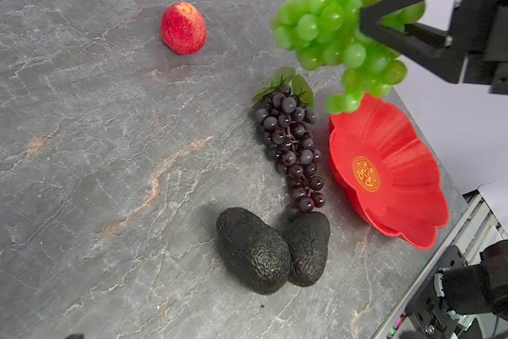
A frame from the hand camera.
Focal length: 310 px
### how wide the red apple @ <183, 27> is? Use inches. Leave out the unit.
2.2

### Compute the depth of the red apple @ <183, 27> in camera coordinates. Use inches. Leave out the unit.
14.8

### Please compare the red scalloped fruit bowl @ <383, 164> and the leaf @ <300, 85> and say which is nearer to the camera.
leaf

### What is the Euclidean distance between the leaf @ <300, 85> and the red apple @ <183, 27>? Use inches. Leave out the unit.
6.8

